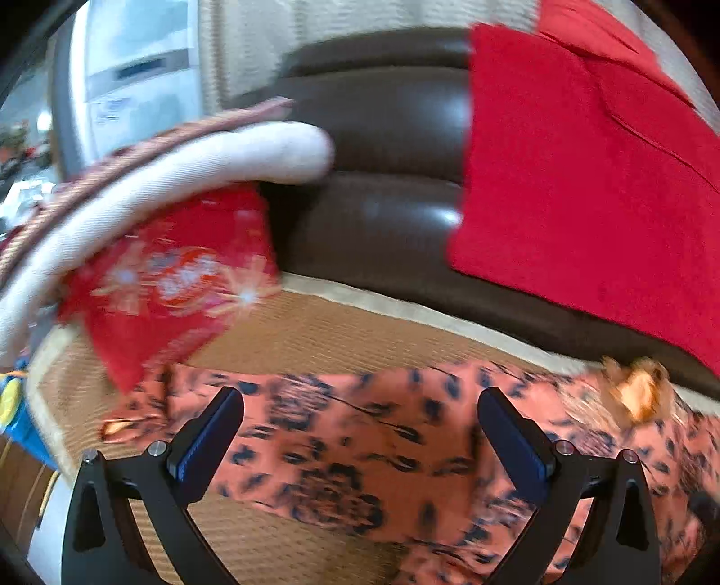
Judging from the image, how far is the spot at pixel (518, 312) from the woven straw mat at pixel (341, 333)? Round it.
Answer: 24 centimeters
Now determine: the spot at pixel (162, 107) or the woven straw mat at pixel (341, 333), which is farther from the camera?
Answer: the spot at pixel (162, 107)
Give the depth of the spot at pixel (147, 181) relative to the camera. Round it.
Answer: 17 centimeters
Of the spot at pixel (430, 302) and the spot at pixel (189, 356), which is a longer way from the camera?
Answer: the spot at pixel (430, 302)
